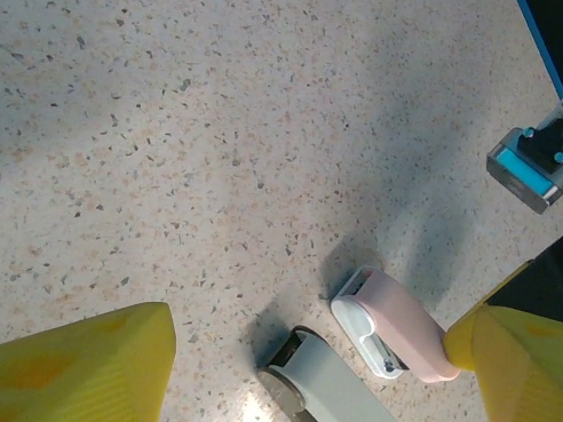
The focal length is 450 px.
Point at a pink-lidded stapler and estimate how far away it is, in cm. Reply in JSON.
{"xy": [388, 325], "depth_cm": 21.7}
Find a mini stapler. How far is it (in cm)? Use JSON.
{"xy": [311, 383], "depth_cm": 18.6}
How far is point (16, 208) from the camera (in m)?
0.160
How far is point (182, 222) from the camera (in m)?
0.198
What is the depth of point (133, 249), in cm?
18.2
